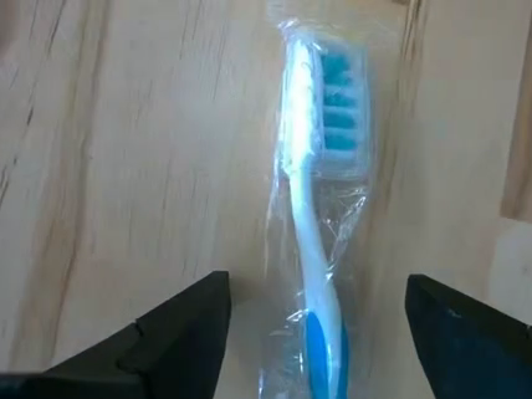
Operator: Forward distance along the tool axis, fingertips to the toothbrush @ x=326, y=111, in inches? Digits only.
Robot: 0.3
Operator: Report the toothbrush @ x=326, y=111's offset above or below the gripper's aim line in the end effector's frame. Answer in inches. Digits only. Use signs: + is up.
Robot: 1.9
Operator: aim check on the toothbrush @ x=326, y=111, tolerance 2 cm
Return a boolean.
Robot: False
